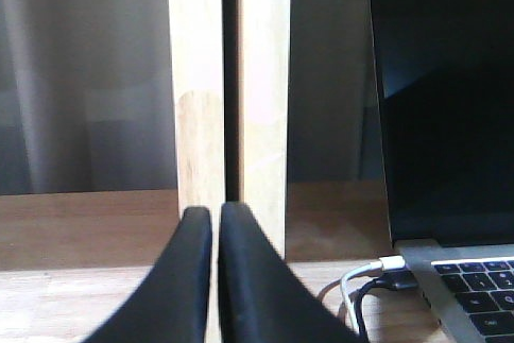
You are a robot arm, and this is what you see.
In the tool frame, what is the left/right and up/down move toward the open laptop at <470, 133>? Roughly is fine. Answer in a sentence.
The in-plane displacement from the gripper axis to the open laptop at <470, 133> amounts to 8 inches to the right and 4 inches down.
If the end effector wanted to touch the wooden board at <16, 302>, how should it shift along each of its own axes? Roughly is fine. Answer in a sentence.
In the end effector's own frame, reaching the wooden board at <16, 302> takes a move of 6 inches to the left, 8 inches down and 8 inches forward.
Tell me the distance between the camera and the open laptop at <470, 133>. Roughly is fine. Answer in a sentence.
The camera is separated from the open laptop at <470, 133> by 17 inches.
